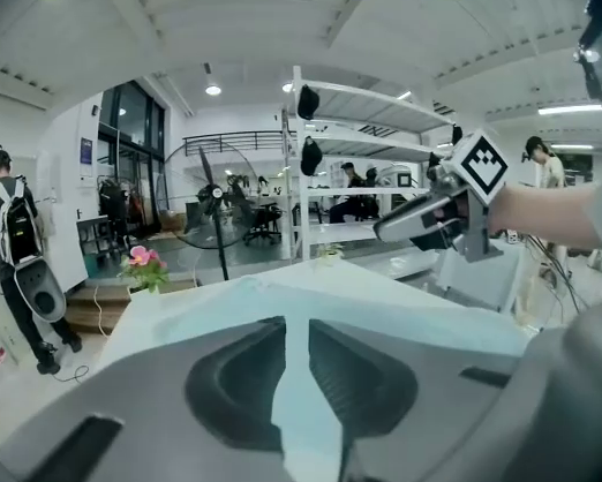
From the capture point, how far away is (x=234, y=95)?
5036 millimetres

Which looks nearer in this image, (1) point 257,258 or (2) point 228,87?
(1) point 257,258

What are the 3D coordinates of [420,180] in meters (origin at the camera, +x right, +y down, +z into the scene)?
(1.703, -0.853, 2.131)

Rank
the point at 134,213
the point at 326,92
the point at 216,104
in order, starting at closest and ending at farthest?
the point at 326,92
the point at 134,213
the point at 216,104

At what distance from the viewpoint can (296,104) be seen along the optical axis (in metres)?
1.04

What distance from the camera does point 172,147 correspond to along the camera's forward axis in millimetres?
4804

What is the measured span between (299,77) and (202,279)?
2.10 meters

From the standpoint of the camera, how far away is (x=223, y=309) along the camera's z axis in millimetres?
368

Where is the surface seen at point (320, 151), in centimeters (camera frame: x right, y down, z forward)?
(13.2, -60.7, 109.7)

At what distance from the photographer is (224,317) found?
0.34 meters

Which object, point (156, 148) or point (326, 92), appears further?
point (156, 148)

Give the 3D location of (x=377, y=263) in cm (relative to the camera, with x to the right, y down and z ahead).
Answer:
(89.1, 26.3, 192.8)

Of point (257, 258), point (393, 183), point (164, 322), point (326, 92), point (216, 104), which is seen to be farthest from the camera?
point (216, 104)

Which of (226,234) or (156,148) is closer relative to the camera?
(226,234)

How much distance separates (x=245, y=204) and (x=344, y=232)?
2.919 feet

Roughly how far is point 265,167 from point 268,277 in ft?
21.41

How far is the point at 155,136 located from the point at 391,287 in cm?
712.6

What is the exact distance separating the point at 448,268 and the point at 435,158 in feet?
3.44

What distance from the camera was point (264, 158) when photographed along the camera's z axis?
6171 mm

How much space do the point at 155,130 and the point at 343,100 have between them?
20.651 feet

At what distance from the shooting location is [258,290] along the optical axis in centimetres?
45.8

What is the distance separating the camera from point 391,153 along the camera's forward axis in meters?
1.66

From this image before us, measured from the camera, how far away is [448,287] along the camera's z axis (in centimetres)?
127.2
